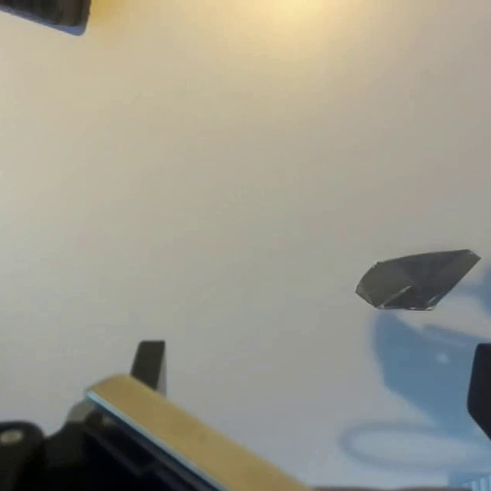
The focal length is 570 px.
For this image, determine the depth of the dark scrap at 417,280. About 35.4 cm
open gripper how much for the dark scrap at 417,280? About 3.7 cm
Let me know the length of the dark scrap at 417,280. About 6.5 cm
